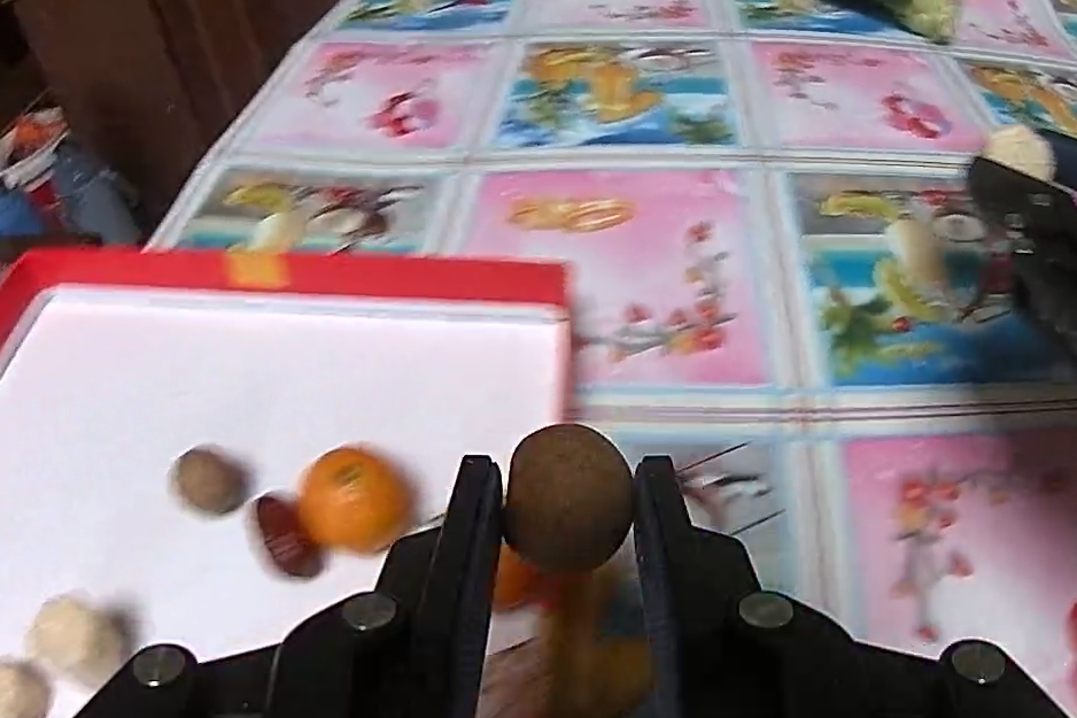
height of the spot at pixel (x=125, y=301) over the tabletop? It's 0.015 meters up.
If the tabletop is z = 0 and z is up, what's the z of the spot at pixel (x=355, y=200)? Its height is 0.000 meters.
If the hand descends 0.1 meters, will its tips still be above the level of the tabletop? No
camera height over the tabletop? It's 0.196 meters up.
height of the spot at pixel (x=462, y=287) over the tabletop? Its height is 0.019 meters.
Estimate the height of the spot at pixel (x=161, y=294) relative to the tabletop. It's 0.017 meters up.
